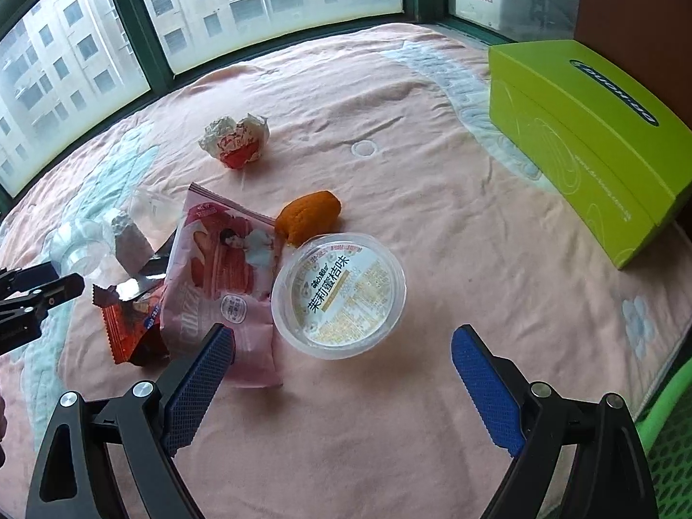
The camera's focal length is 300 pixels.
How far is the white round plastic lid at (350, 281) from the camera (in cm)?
15.5
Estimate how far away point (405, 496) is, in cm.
10.9
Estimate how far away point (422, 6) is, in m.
0.51
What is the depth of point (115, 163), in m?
0.35
